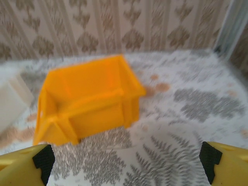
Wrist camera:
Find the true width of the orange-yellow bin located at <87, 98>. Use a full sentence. To fit around the orange-yellow bin located at <87, 98>, the fingers should spread 13.0 cm.
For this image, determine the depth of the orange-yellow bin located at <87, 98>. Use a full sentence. In this image, the depth of the orange-yellow bin located at <87, 98> is roughly 32.4 cm.
